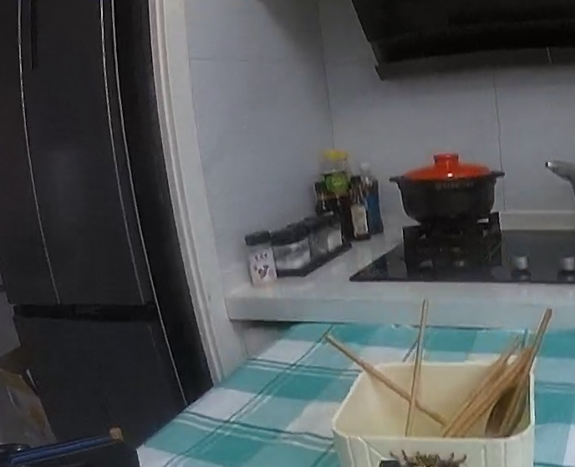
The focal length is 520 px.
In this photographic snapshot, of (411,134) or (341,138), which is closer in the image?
(411,134)

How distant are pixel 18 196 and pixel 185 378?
0.774 meters

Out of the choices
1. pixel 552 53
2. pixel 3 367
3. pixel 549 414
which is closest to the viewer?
pixel 549 414

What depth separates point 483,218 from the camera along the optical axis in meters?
1.040

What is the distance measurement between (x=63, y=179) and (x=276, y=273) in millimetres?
606

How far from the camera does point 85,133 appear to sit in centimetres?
111.7

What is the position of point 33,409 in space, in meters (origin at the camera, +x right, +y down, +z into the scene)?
(-1.048, 0.617, 1.782)

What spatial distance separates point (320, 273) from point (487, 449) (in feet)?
2.571

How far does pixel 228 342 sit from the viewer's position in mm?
1049

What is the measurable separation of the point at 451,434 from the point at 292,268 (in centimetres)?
71.4

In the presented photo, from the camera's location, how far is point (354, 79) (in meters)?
1.414

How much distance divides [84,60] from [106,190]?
0.310 metres

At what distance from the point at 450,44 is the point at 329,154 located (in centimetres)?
42.7

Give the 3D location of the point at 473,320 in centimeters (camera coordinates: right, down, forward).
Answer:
(29.7, 13.7, 77.7)

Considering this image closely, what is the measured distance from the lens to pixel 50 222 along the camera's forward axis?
1287mm

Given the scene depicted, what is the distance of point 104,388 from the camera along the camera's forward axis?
131.6cm

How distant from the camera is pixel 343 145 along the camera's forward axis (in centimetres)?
147.1

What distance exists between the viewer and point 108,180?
3.610 ft

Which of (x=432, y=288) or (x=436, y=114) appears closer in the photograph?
(x=432, y=288)

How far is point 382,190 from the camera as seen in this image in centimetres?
143.5

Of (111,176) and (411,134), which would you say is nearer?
(111,176)

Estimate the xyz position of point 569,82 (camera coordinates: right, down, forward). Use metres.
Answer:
(0.661, -0.408, 1.100)

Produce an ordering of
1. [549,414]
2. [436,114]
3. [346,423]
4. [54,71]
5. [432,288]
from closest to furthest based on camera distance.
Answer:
[346,423] → [549,414] → [432,288] → [54,71] → [436,114]
